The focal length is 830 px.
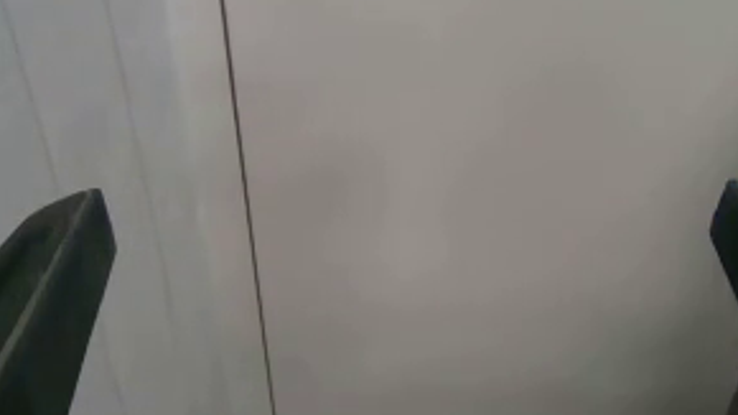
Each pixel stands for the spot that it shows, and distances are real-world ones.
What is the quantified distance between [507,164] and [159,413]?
0.860 ft

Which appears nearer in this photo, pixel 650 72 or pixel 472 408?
pixel 650 72

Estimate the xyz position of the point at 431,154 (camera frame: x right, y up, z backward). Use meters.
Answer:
(0.039, 0.033, -0.524)

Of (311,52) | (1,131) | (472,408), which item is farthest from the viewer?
(472,408)

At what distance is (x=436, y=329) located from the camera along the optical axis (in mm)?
613

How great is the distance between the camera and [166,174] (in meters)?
0.442

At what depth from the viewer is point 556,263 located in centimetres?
58.0

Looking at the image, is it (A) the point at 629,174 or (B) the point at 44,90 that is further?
(A) the point at 629,174

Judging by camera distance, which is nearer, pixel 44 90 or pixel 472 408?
pixel 44 90

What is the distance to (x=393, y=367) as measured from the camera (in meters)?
0.634

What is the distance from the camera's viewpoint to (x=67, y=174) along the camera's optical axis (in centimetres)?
29.0

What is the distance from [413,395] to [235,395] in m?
0.141

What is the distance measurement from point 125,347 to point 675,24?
35.0cm

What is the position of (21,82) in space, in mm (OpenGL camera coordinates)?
(-106, 38, -251)

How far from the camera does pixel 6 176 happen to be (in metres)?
0.242

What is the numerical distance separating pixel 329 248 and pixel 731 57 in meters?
0.277

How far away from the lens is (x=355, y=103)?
500 millimetres

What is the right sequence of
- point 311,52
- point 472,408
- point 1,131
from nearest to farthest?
1. point 1,131
2. point 311,52
3. point 472,408

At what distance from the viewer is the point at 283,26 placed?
467mm

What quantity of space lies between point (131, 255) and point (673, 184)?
35.5 cm

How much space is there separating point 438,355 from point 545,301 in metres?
0.092

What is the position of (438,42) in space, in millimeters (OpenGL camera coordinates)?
(40, 94, -478)

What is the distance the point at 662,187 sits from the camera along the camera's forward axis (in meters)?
0.547
